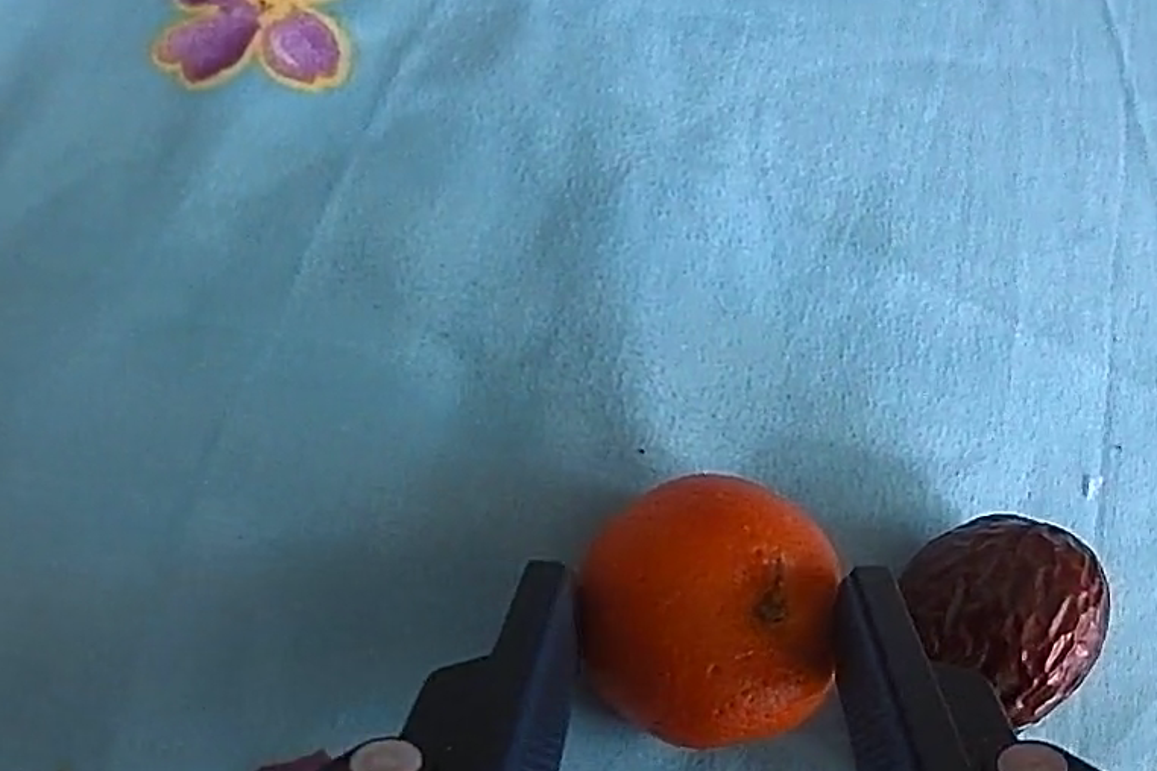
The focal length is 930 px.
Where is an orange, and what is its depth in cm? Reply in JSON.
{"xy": [709, 586], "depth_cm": 11.6}
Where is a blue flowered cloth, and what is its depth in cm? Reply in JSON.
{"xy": [254, 126], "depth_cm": 14.6}
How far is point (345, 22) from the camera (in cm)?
16.0
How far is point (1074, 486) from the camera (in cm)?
16.9
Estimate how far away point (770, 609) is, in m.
0.117
